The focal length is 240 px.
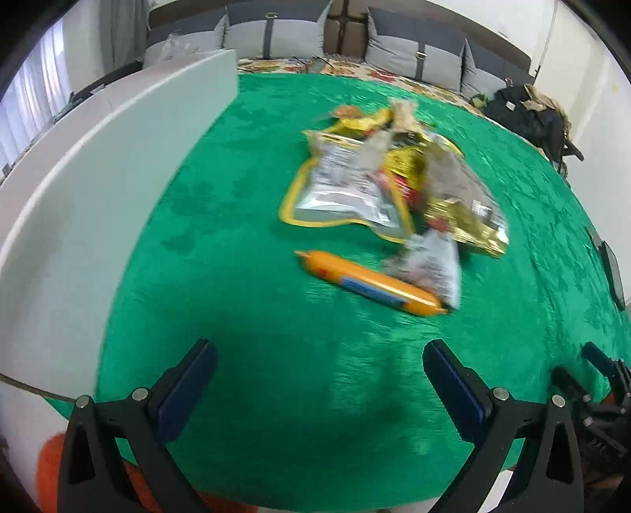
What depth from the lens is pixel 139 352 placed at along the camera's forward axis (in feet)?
0.393

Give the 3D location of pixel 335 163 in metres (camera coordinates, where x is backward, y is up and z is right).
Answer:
(-0.188, 0.089, 0.014)

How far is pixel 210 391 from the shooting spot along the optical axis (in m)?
0.116

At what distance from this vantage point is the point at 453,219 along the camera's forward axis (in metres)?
0.151

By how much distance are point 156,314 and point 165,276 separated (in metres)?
0.029

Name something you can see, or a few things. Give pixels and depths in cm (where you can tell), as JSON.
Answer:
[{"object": "gold foil bag", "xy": [462, 197], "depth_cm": 14.9}, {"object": "white board", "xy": [99, 190]}, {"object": "yellow-edged clear pouch", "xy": [343, 193]}, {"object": "green tablecloth", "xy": [245, 221], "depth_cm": 18.2}, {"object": "small silver packet", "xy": [430, 264], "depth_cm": 14.2}, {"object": "orange sausage stick", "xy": [371, 284], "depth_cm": 14.7}]

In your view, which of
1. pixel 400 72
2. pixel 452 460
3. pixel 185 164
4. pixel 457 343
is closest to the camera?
pixel 452 460

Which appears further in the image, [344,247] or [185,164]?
[185,164]

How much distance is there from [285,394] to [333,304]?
6.3cm

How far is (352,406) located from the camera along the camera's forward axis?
12.0 cm

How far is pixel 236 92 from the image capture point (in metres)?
0.334

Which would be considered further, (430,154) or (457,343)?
(430,154)

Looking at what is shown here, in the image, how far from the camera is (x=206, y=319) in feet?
0.455

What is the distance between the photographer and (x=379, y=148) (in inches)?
7.03

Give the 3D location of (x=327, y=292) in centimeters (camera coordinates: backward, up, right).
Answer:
(-15.7, -1.4, 0.6)

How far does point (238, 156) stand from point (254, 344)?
0.198 m

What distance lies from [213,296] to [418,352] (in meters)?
0.136

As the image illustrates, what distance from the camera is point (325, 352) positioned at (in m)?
0.136
